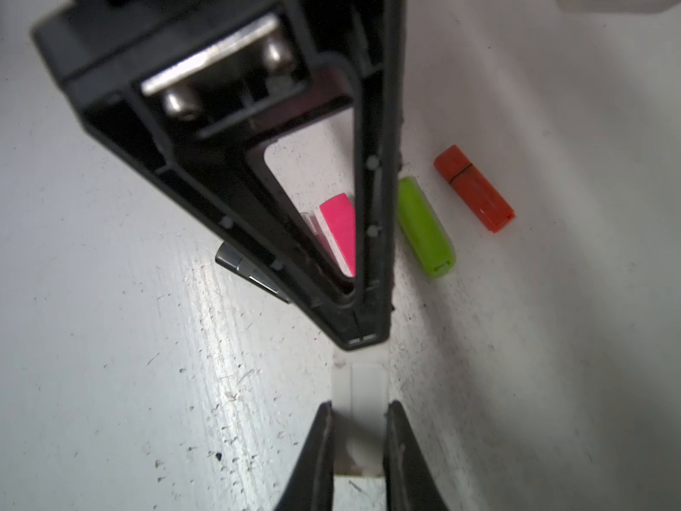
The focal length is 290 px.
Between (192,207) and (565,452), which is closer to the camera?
(192,207)

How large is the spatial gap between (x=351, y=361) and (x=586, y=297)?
150mm

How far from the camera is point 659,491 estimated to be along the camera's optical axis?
0.430ft

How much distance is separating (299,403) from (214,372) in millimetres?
49

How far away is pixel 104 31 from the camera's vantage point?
49 mm

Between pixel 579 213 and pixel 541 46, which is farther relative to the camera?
pixel 541 46

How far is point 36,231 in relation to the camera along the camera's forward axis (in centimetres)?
19.2

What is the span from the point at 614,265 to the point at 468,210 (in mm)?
88

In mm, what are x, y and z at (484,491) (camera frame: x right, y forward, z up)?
(71, 138, -109)

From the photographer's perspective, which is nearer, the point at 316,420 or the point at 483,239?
the point at 316,420

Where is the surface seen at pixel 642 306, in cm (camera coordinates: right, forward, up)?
(17.1, 15.1, -2.7)

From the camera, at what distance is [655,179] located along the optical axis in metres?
0.167

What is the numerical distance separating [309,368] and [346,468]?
71mm

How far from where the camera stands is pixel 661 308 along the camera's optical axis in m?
0.150

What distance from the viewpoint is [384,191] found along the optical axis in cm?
6.2

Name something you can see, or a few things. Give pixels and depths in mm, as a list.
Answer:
- white usb drive (360, 391): 92 mm

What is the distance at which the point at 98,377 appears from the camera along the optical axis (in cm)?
16.8

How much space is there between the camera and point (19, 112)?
0.216m
